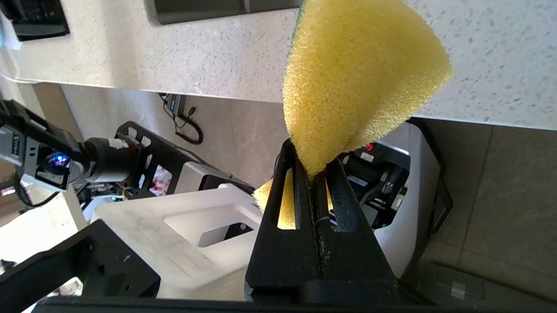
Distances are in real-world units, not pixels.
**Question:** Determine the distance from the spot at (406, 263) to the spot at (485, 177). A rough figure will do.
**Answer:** roughly 0.42 m

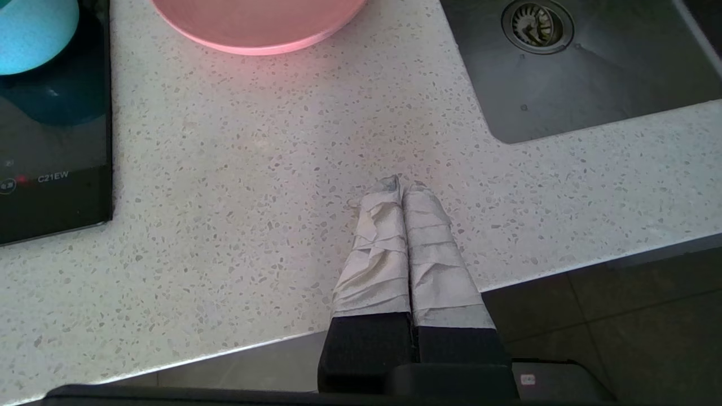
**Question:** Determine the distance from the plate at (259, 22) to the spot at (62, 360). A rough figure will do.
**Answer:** roughly 0.29 m

